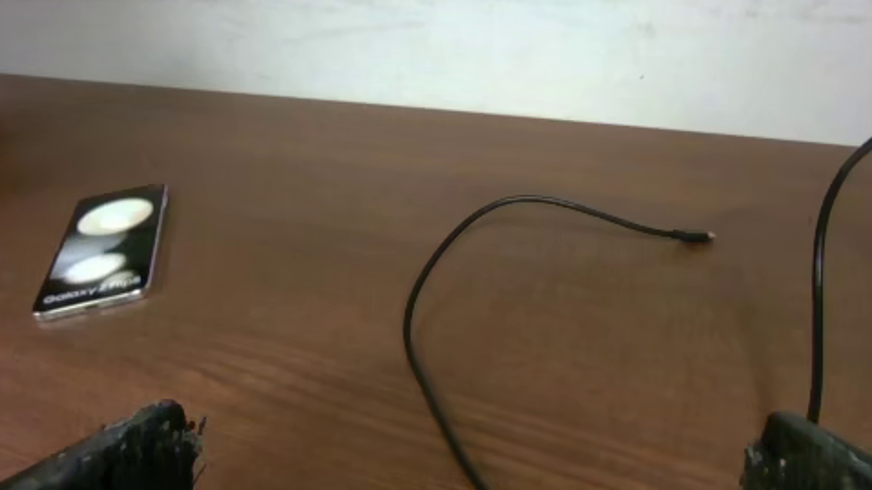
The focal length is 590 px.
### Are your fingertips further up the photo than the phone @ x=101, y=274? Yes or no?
no

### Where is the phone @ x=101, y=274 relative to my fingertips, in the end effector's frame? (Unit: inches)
left: 11 in / down: 5 in / forward: 11 in

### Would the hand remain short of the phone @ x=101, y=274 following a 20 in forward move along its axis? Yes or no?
no

